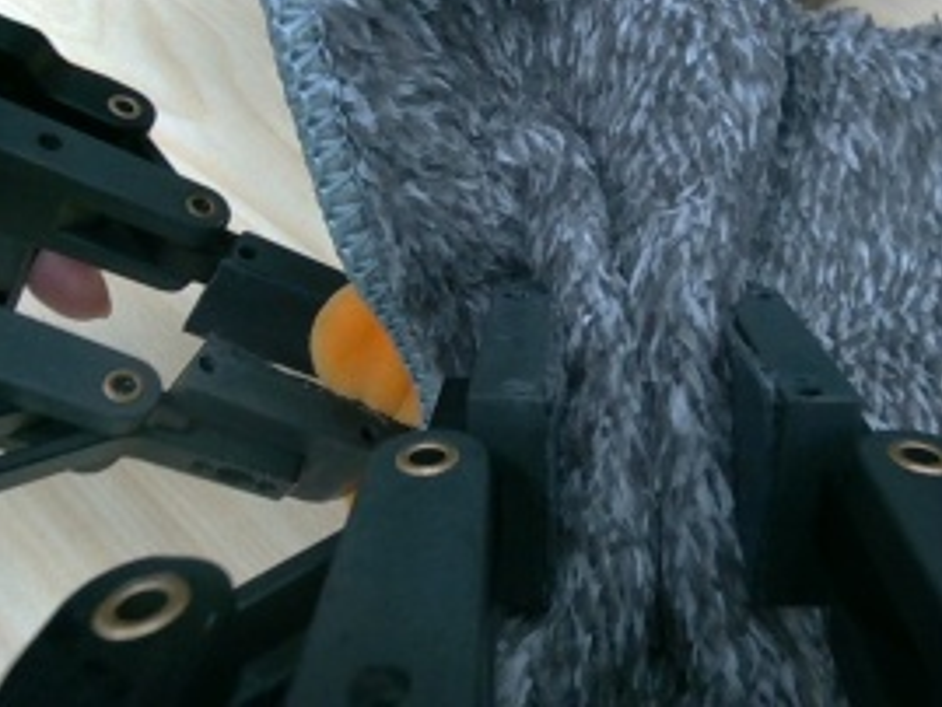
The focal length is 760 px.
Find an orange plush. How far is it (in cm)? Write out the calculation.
Pixel: (351, 351)
Edge pixels: (322, 310), (394, 418)
Apparent size = sqrt((394 - 322)^2 + (418 - 310)^2) = 130 px
Physical size: about 2.1 cm
Depth = focal length * physical size / apparent size = 760 * 2.1 / 130 = 12.3 cm
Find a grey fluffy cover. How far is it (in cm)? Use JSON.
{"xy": [646, 138], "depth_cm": 9.6}
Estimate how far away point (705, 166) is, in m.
0.094
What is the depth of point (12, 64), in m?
0.121
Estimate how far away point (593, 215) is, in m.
0.094
